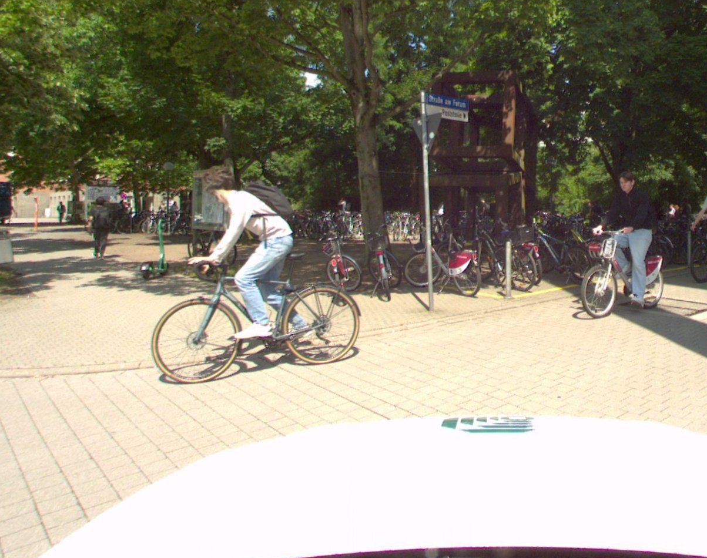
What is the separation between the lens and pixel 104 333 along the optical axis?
7382 millimetres

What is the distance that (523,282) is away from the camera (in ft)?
29.1

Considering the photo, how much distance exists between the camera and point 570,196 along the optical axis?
34660 mm

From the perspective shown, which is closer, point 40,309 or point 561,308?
point 561,308

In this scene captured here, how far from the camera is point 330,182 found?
49868 mm

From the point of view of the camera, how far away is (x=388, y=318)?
7050mm

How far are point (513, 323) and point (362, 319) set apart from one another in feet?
6.05

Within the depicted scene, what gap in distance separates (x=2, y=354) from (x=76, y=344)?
1.95 feet

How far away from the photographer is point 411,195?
4804 centimetres

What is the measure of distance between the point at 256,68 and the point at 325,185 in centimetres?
3684

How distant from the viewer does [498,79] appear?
44.3ft

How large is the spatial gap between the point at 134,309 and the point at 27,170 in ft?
141

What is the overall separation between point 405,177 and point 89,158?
24.4m

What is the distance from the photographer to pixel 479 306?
768cm

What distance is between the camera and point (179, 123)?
1844 centimetres

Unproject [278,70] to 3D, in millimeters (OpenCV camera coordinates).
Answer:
(-1579, -4660, 13022)

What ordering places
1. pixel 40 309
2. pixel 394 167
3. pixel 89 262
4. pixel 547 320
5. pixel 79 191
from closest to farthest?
pixel 547 320
pixel 40 309
pixel 89 262
pixel 394 167
pixel 79 191

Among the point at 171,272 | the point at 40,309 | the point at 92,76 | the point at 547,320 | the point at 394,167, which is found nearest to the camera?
the point at 547,320

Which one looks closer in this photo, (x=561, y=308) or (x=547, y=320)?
(x=547, y=320)

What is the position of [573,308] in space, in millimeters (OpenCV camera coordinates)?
(2963, 420, 7276)

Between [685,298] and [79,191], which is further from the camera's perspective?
[79,191]

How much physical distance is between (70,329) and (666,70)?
11923 millimetres

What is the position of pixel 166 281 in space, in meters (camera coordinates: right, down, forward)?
(-3.23, -0.04, 11.57)
